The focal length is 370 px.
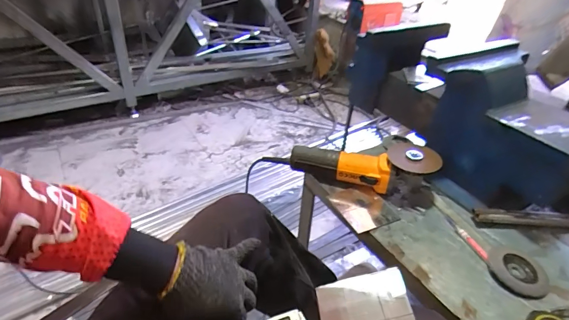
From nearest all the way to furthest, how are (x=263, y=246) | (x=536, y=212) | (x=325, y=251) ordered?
1. (x=263, y=246)
2. (x=536, y=212)
3. (x=325, y=251)

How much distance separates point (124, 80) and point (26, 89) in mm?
429

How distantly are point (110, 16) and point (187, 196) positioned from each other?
987 millimetres

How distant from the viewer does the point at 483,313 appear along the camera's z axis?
540 mm

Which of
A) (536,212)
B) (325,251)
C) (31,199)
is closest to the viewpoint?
(31,199)

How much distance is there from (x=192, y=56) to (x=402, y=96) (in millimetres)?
1716

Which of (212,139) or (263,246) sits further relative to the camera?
(212,139)

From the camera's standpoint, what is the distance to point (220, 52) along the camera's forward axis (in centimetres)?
228.3

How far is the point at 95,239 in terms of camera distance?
381mm

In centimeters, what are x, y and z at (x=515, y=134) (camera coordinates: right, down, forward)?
(39.6, -4.4, 62.9)

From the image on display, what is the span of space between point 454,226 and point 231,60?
1811mm

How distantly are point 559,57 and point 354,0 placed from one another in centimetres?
104.9

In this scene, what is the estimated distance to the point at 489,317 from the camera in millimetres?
537

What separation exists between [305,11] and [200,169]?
1485mm

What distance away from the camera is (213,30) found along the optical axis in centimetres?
244.8

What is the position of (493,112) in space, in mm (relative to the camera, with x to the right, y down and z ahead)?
(371, -85, 652)

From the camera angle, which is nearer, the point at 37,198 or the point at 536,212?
the point at 37,198

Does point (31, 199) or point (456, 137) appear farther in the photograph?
point (456, 137)

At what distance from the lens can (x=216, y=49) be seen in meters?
2.31

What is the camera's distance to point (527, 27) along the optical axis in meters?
1.51

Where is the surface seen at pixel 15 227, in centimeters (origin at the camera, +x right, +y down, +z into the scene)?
(-24.8, 6.2, 33.8)

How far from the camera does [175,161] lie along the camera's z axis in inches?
67.07

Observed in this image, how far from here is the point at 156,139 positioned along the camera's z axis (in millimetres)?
1871
